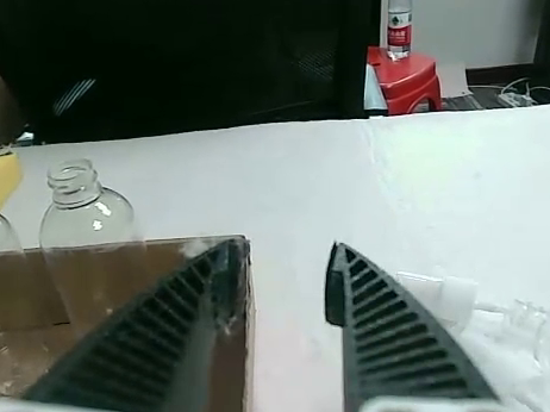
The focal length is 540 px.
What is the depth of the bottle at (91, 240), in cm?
22.7
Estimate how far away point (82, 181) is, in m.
0.224
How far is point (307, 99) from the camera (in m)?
0.717
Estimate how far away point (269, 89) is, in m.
0.704
